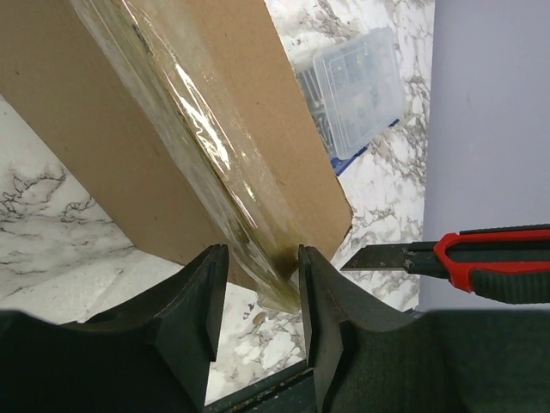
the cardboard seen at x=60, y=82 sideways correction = left: 9.1 cm
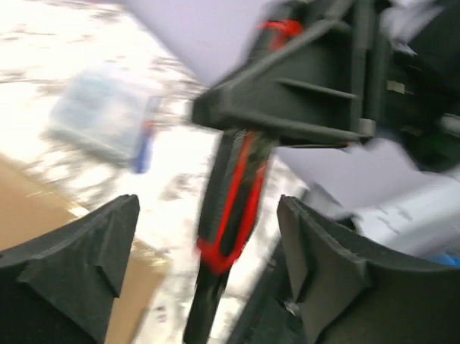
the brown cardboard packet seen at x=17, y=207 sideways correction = left: 19.2 cm
